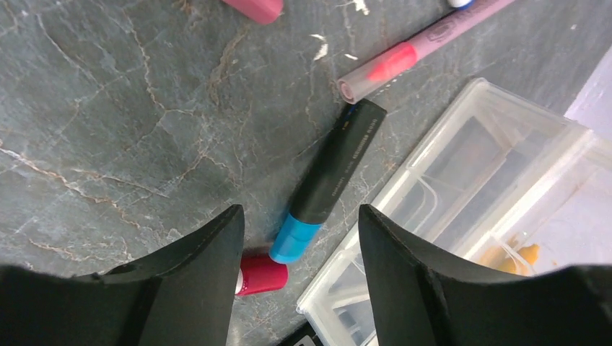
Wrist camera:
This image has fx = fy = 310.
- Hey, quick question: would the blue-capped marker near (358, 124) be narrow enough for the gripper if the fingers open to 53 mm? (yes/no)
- yes
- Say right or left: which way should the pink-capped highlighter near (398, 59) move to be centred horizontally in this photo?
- left
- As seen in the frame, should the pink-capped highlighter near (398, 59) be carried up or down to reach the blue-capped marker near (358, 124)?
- down
